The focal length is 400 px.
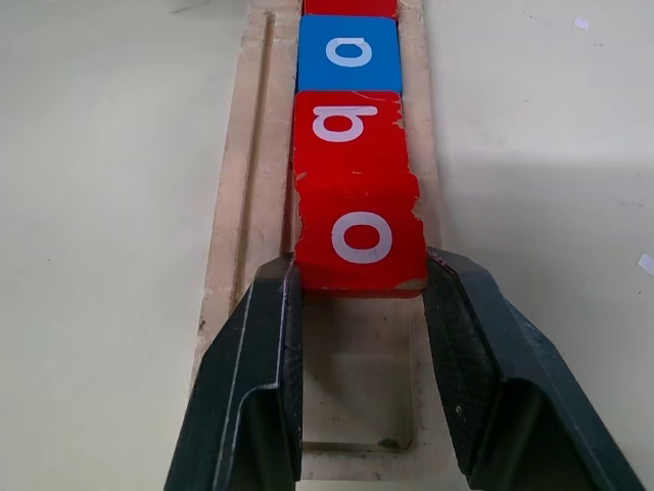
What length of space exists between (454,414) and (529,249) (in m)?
0.061

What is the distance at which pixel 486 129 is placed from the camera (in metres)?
0.128

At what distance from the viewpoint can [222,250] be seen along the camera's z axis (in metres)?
0.104

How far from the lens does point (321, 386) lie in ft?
0.309

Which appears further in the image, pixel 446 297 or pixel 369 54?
pixel 369 54

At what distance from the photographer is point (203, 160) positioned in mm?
122

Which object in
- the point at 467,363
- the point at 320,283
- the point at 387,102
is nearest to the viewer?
the point at 467,363

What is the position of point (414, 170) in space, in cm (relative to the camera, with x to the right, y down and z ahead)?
(2.7, -2.1, 11.6)

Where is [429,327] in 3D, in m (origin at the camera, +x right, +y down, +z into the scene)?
(0.023, 0.018, 0.087)

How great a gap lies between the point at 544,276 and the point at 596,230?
2.4cm

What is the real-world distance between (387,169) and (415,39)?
0.059m

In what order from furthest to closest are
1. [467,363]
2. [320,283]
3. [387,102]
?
[387,102] → [320,283] → [467,363]

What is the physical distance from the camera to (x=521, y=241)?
0.115 metres

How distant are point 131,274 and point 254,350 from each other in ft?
0.203

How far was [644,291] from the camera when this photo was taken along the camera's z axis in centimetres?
11.0

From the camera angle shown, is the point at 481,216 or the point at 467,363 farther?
the point at 481,216

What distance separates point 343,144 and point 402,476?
79mm

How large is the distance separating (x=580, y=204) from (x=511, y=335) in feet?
0.260

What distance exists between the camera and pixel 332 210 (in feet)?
0.315

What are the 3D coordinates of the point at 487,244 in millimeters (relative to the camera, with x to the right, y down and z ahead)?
(47, 0, 114)

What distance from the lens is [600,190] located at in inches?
4.79

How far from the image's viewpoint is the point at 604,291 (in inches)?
4.33

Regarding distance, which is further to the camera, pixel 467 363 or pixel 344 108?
pixel 344 108
